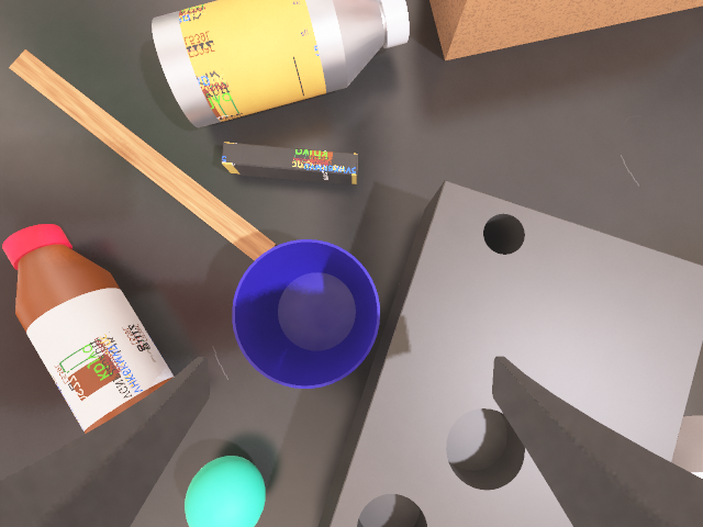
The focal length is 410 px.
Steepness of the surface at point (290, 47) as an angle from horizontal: 36°
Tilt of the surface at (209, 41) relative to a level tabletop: 12°
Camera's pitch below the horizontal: 84°
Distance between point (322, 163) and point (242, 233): 6.6 cm
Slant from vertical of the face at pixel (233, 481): 39°
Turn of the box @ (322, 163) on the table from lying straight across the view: 5°
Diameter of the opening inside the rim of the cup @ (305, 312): 7.0 cm
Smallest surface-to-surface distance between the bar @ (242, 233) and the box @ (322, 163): 1.8 cm
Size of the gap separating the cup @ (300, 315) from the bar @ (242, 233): 1.6 cm
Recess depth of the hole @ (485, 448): 2.2 cm
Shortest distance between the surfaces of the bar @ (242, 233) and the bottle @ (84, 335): 5.6 cm
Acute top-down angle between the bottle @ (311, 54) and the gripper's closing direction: 15°
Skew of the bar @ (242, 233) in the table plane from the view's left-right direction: 38°
